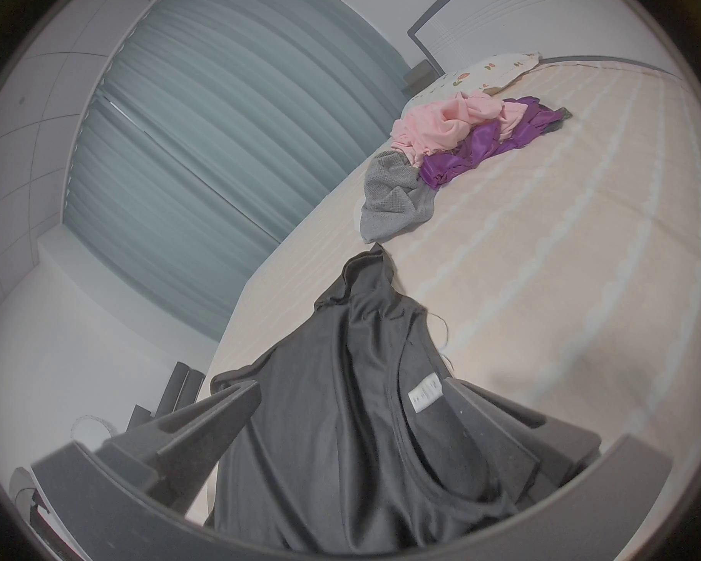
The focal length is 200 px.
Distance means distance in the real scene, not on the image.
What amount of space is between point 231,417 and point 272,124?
1.622m

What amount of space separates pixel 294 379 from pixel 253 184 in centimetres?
150.2

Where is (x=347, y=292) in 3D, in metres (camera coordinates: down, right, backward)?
(0.019, -0.004, -0.311)

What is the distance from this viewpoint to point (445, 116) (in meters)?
0.252

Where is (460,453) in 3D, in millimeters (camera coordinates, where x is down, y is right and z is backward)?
(119, 77, -99)

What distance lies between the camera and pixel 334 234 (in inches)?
22.51

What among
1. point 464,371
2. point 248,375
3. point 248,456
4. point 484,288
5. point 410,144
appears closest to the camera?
point 464,371

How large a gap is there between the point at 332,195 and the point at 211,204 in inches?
41.41

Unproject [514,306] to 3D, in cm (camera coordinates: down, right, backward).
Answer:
(2.2, 14.3, -14.3)

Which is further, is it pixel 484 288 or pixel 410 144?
pixel 410 144

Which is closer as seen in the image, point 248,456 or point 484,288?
point 484,288

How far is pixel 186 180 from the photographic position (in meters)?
1.186

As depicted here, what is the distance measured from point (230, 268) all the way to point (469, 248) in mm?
1923

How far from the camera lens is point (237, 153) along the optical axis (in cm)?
117.7

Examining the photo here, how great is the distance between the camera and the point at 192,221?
4.506ft

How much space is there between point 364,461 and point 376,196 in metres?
0.367

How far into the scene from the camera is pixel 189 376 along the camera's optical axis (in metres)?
1.677

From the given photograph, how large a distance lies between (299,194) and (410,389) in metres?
1.534

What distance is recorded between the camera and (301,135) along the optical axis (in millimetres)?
1191

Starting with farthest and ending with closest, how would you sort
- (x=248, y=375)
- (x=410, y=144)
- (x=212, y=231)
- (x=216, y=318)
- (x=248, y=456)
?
(x=216, y=318)
(x=212, y=231)
(x=248, y=375)
(x=410, y=144)
(x=248, y=456)

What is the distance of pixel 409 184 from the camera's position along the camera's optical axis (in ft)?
1.028

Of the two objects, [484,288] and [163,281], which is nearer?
[484,288]

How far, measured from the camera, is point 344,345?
0.256 meters
